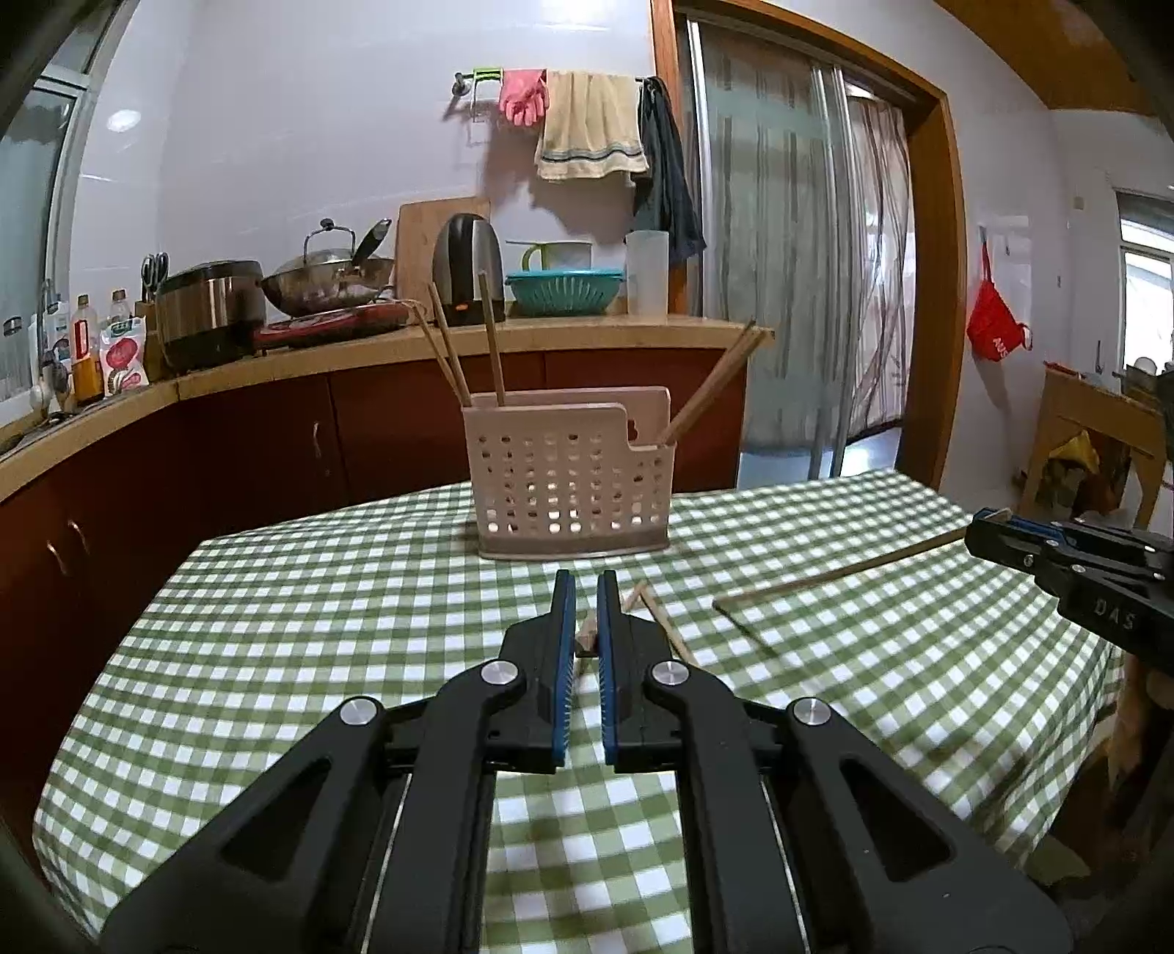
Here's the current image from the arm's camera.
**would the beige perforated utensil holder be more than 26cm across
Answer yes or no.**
no

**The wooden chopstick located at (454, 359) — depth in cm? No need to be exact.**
35

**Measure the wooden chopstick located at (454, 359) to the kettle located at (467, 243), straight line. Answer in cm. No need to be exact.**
53

